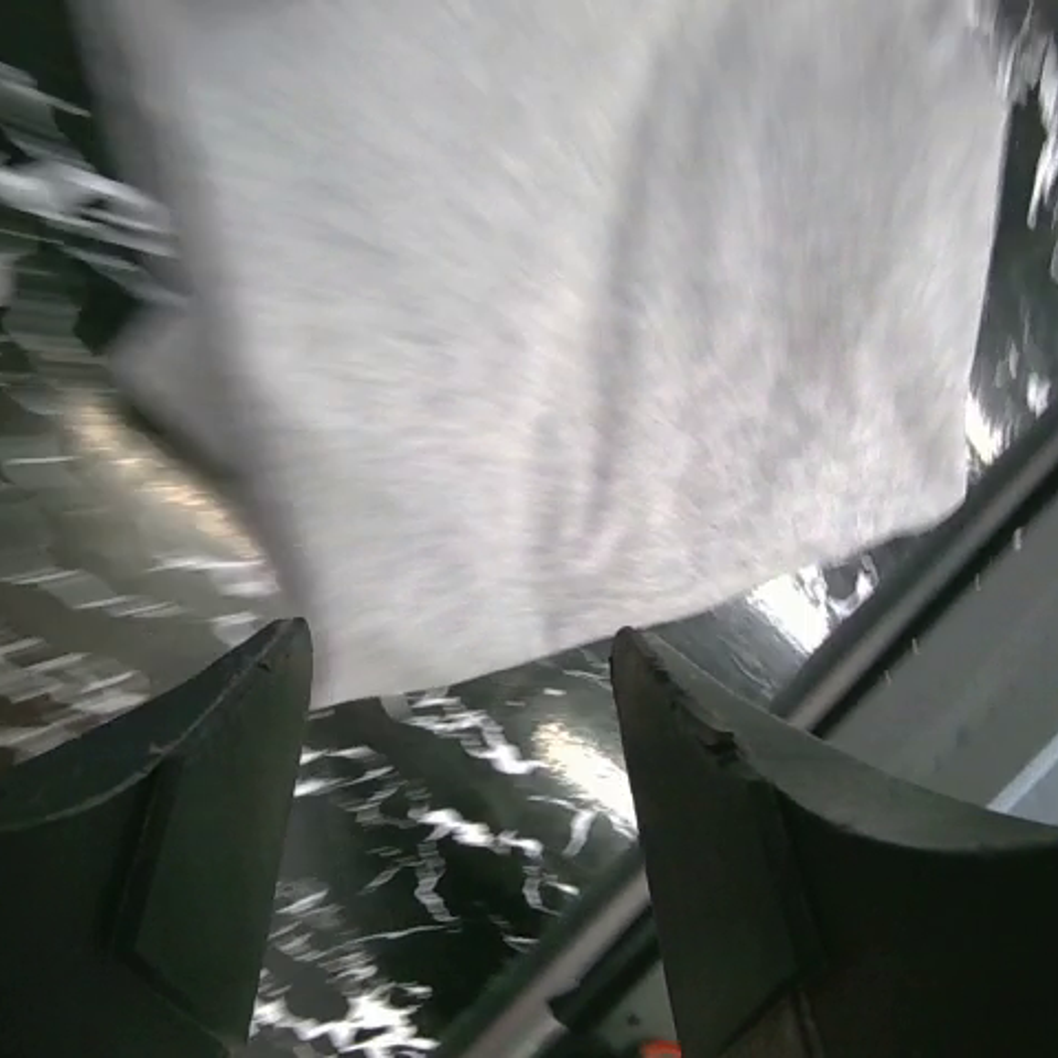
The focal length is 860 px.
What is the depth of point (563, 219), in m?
0.225
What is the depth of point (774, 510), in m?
0.266
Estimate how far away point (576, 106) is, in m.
0.217
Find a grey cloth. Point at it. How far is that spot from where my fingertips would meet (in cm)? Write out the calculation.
Where the fingertips would meet: at (461, 648), depth ≈ 14.9 cm
Grey cloth: at (574, 331), depth ≈ 23.7 cm
Ahead = object depth − fingertip depth = 23.7 − 14.9 = 8.8 cm
Right of the fingertips ≈ 3.0 cm
Down from the fingertips ≈ -7.6 cm
Total distance = √(ahead² + right² + down²) = √(8.8² + 3.0² + (-7.6)²) = 12.0 cm
